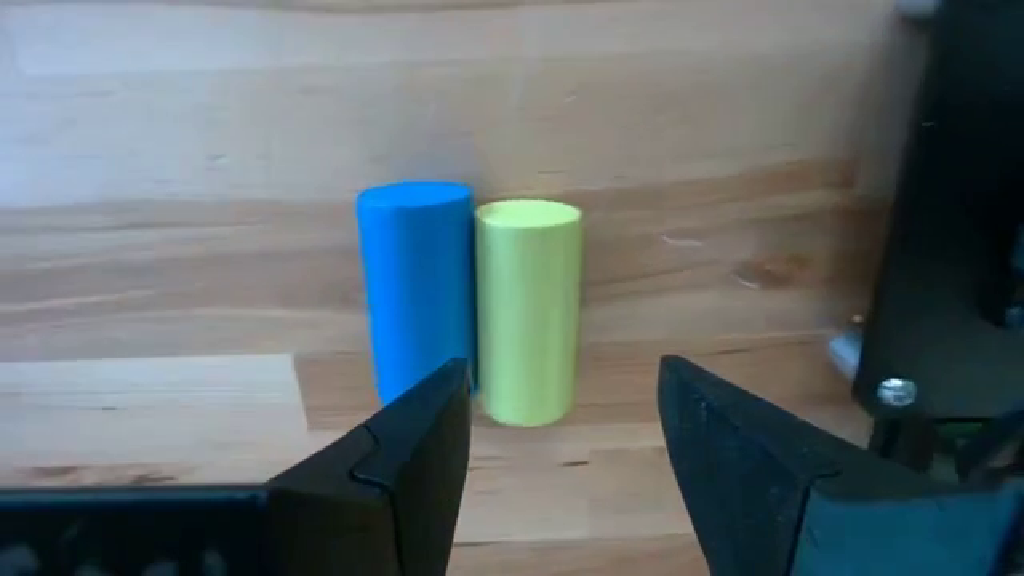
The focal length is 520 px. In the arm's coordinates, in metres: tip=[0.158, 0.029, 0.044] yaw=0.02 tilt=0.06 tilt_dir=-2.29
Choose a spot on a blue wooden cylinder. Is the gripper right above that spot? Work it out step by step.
Blue wooden cylinder: at (413, 215)
Spot straight below the gripper: (565, 308)
Offset right in the picture ~ -0.038 m
Offset up in the picture ~ 0.026 m
Picture right, in the arm's axes = (cos(yaw), sin(yaw)) = (cos(0.02), sin(0.02)) = (1.000, 0.020)
Picture up, in the arm's axes = (-sin(yaw), cos(yaw)) = (-0.020, 1.000)
Move = offset right * picture right + offset up * picture up = -0.038 * (1.000, 0.020) + 0.026 * (-0.020, 1.000) = (-0.039, 0.025) m
Goal = tip + move = (0.158, 0.029) + (-0.039, 0.025) = (0.119, 0.054) m
Length of the move = sqrt((-0.039)**2 + 0.025**2) = 0.046 m
Lined up (within 0.02 m)? 0.046 >= 0.02, so no
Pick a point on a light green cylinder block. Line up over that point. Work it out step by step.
Light green cylinder block: at (528, 229)
Spot straight below the gripper: (565, 308)
Offset right in the picture ~ -0.011 m
Offset up in the picture ~ 0.022 m
Picture right, in the arm's axes = (cos(yaw), sin(yaw)) = (cos(0.02), sin(0.02)) = (1.000, 0.020)
Picture up, in the arm's axes = (-sin(yaw), cos(yaw)) = (-0.020, 1.000)
Move = offset right * picture right + offset up * picture up = -0.011 * (1.000, 0.020) + 0.022 * (-0.020, 1.000) = (-0.011, 0.022) m
Goal = tip + move = (0.158, 0.029) + (-0.011, 0.022) = (0.147, 0.051) m
Length of the move = sqrt((-0.011)**2 + 0.022**2) = 0.025 m
Lined up before the move (within 0.02 m)? 0.025 >= 0.02, so no
